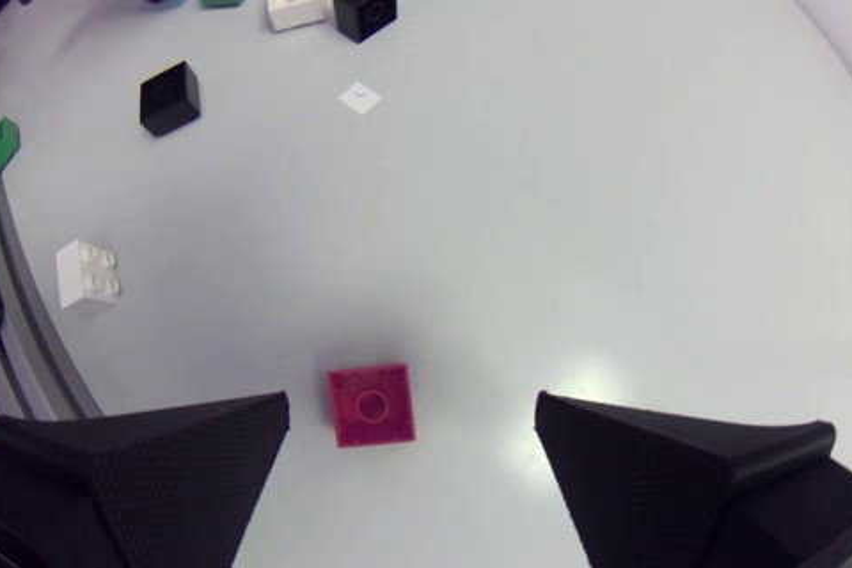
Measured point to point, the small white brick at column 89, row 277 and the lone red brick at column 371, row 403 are 0.154 m apart.
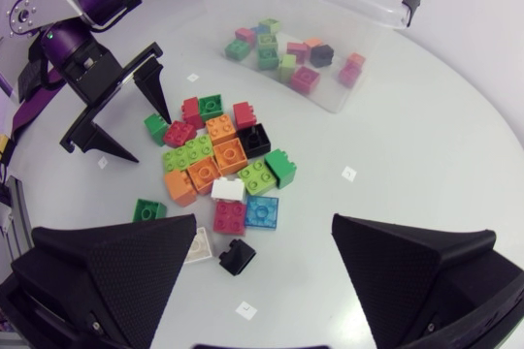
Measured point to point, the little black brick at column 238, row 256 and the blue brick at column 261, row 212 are 0.051 m apart.
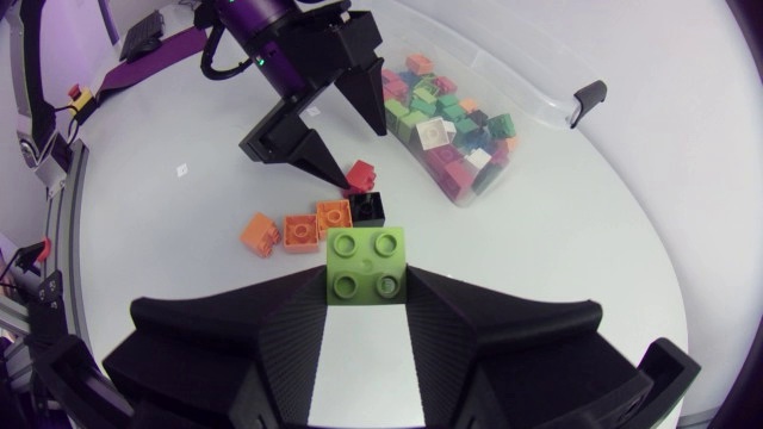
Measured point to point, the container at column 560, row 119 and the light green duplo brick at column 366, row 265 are 0.152 m apart.
